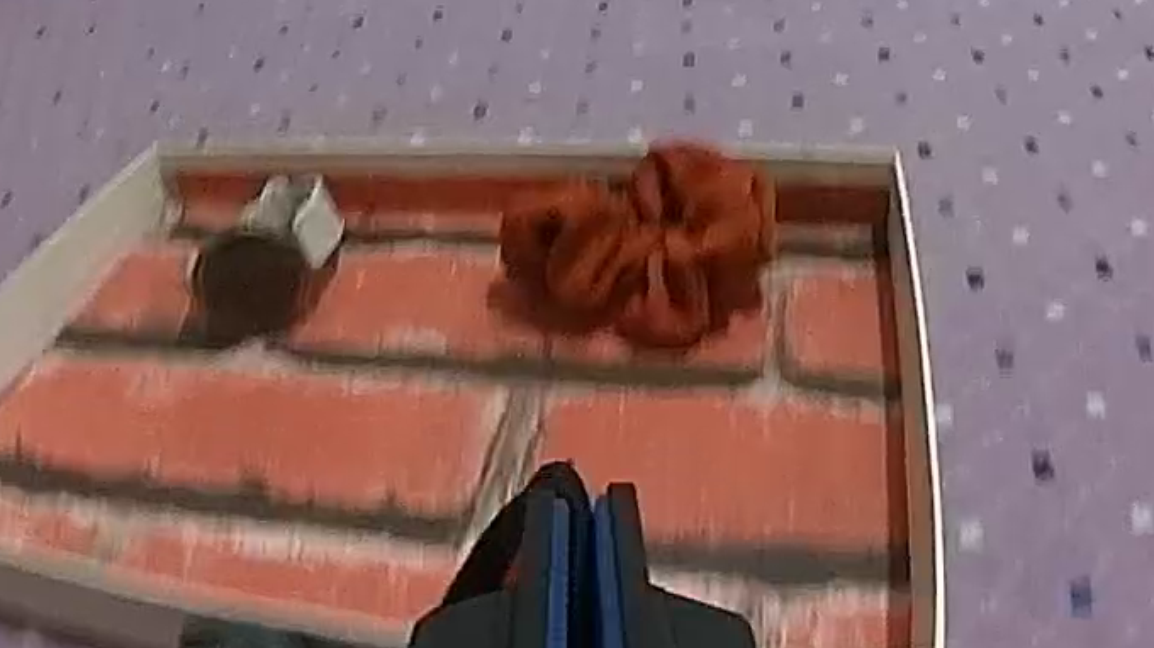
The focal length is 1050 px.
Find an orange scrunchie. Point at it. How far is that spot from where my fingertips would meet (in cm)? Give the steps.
Where the fingertips would meet: pixel (569, 551), depth ≈ 12.9 cm
Orange scrunchie: pixel (664, 250), depth ≈ 35.4 cm
Forward = object depth - fingertip depth = 35.4 - 12.9 = 22.5 cm
Right of the fingertips ≈ 3.4 cm
Down from the fingertips ≈ -4.1 cm
Distance = √(forward² + right² + down²) = √(22.5² + 3.4² + (-4.1)²) = 23.1 cm
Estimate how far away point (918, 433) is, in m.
0.271
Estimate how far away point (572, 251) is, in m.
0.354
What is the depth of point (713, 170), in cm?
37.5
